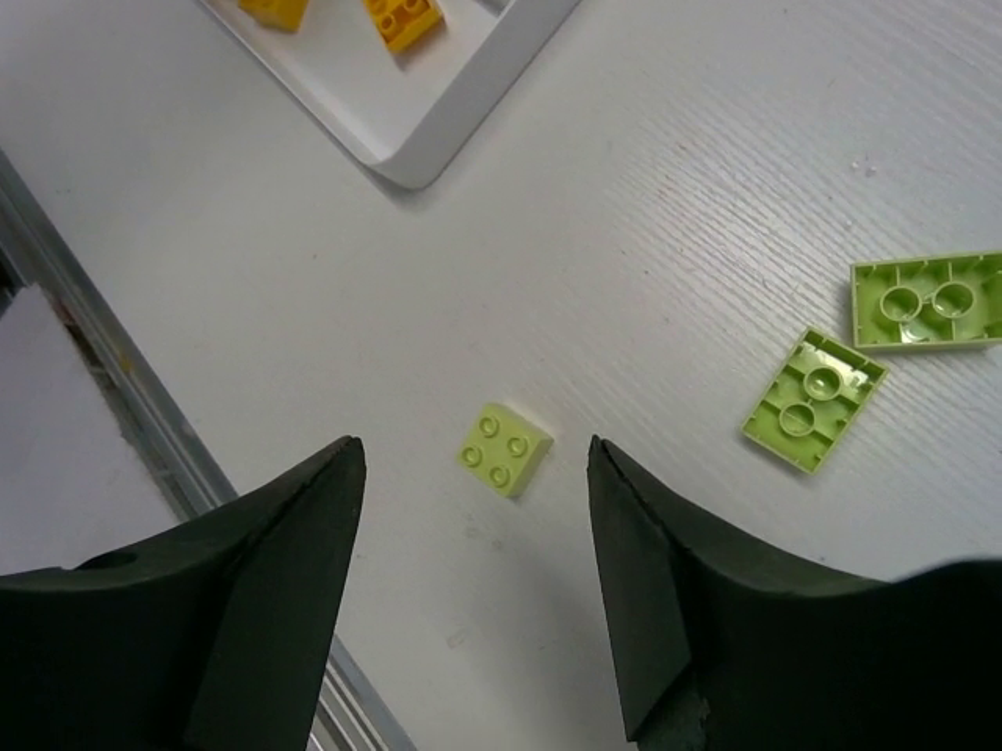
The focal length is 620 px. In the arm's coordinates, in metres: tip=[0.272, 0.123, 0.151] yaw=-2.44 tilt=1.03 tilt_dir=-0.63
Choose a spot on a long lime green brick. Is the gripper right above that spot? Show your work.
Long lime green brick: pixel (825, 382)
Where the gripper would land: (600, 448)
Gap right in the image ~ 0.090 m
Gap up in the image ~ 0.026 m
Image right, in the arm's axes = (cos(yaw), sin(yaw)) = (cos(-2.44), sin(-2.44)) = (-0.764, -0.645)
Image up, in the arm's axes = (-sin(yaw), cos(yaw)) = (0.645, -0.764)
Move = gap right * image right + gap up * image up = 0.090 * (-0.764, -0.645) + 0.026 * (0.645, -0.764) = (-0.052, -0.078) m
New position = tip + move = (0.272, 0.123) + (-0.052, -0.078) = (0.220, 0.045) m
Distance to move = sqrt((-0.052)**2 + (-0.078)**2) = 0.094 m
Lined up (within 0.02 m)? 0.094 >= 0.02, so no
